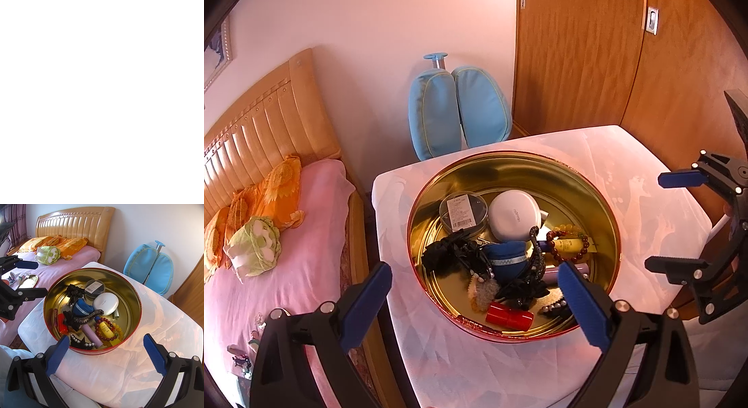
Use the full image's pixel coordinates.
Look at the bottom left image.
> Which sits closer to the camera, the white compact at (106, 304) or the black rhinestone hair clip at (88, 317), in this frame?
black rhinestone hair clip
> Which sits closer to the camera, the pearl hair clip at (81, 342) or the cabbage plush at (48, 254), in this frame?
pearl hair clip
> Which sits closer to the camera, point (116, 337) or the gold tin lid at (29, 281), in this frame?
point (116, 337)
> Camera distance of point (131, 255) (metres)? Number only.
0.674
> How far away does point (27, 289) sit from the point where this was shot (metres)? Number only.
0.105
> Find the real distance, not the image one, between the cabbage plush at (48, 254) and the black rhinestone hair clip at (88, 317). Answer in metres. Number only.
0.871
